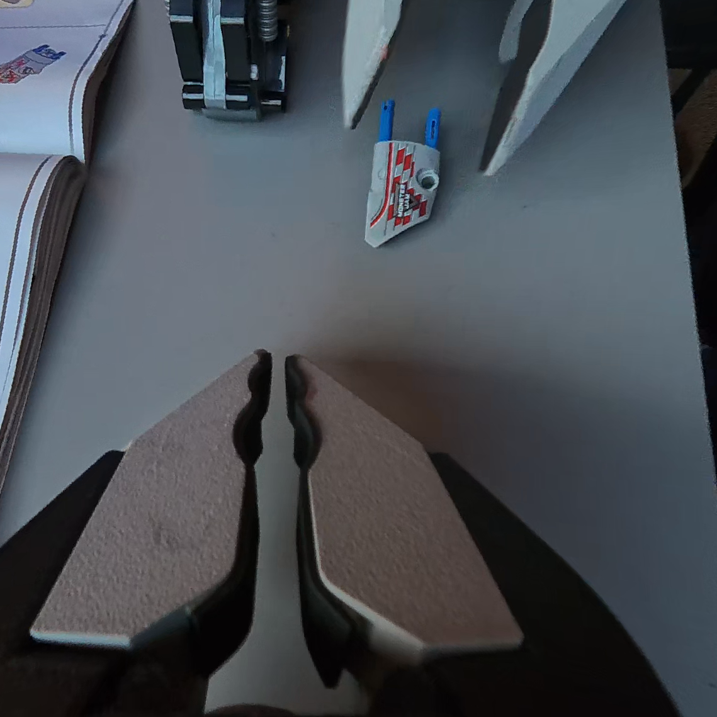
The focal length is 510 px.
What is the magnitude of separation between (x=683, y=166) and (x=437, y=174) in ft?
3.448

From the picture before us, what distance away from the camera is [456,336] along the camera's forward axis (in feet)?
0.592

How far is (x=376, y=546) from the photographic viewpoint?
7.6 cm

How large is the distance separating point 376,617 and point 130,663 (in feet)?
0.104

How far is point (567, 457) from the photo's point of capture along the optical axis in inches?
6.51

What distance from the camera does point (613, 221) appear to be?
20.5cm

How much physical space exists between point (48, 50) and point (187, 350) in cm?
15.4

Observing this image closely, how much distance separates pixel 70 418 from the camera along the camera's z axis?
15.6 centimetres

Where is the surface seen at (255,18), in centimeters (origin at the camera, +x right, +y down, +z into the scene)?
(-3.8, -11.5, 18.2)

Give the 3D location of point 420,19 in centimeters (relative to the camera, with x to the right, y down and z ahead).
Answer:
(2.3, -14.6, 24.6)

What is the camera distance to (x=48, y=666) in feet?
0.174

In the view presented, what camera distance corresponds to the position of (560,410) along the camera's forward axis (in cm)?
17.2

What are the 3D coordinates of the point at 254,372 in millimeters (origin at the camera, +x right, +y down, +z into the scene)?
(-26, 4, 120)

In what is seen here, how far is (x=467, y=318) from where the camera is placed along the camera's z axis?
0.603ft

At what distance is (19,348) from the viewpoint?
0.508 ft
